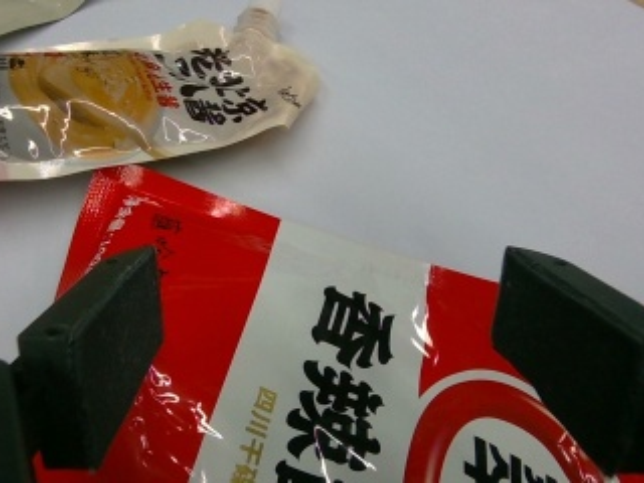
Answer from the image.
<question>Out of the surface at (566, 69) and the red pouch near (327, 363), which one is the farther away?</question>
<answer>the surface at (566, 69)</answer>
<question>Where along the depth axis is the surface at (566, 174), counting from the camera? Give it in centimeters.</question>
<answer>21.2 cm</answer>
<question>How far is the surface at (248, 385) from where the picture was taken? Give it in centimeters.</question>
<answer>11.8 cm</answer>
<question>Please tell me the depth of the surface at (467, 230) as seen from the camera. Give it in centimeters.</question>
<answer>18.1 cm</answer>
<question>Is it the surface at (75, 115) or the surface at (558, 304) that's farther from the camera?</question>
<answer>the surface at (75, 115)</answer>
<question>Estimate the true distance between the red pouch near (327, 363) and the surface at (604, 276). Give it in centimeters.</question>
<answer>12.4 cm</answer>
